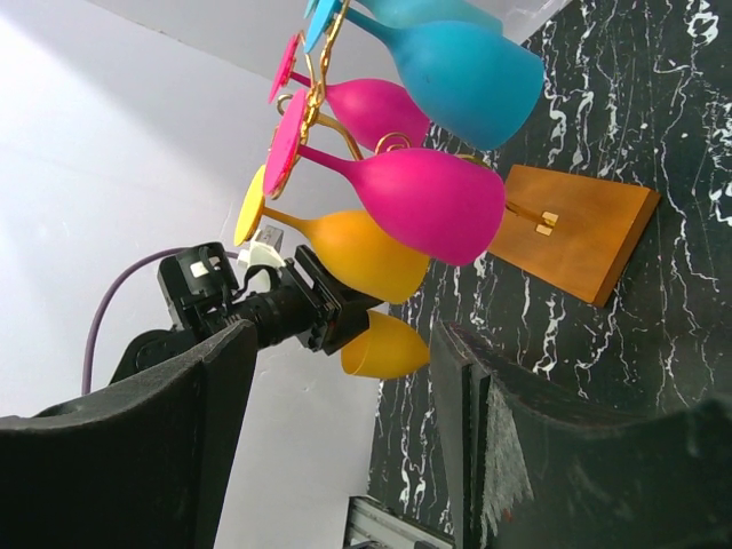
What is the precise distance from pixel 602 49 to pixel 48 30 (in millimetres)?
820

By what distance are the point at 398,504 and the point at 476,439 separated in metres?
0.651

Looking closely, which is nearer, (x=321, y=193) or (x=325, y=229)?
(x=325, y=229)

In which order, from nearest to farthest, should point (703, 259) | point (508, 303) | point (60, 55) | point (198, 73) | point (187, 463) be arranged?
point (187, 463), point (703, 259), point (508, 303), point (60, 55), point (198, 73)

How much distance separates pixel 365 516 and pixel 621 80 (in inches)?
28.61

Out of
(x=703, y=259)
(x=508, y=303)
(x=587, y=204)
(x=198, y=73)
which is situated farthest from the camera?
(x=198, y=73)

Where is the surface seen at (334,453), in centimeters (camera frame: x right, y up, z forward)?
(-5.7, -30.6, 78.6)

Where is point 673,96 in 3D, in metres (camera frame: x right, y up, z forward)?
(0.299, 0.178, 0.434)

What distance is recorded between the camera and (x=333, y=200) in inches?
34.73

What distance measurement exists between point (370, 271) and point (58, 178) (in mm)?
563

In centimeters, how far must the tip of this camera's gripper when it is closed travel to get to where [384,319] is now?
40.1

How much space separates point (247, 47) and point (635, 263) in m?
0.727

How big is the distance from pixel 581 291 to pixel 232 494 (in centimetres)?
59.3

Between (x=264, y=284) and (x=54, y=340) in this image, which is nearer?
(x=264, y=284)

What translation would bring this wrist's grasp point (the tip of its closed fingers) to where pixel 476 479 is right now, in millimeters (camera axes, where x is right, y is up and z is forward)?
(31, -25, -56)

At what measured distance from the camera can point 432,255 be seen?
0.353 m

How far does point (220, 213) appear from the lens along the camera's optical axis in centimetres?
77.9

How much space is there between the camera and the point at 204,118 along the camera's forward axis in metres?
0.799

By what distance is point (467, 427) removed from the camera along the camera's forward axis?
100 millimetres

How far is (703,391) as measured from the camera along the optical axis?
1.141ft

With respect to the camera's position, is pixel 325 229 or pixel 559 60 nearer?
pixel 325 229

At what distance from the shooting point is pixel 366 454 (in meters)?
0.809

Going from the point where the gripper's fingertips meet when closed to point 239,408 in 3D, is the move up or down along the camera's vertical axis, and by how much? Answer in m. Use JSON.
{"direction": "down", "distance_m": 0.020}

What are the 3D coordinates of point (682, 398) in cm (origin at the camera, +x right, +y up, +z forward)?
(25.5, -9.7, 36.0)

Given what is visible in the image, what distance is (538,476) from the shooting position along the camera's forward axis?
0.202 ft

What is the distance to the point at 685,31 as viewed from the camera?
441 millimetres

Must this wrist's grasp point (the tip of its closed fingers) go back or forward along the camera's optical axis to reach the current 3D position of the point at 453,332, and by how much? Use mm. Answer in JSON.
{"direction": "back", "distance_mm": 23}
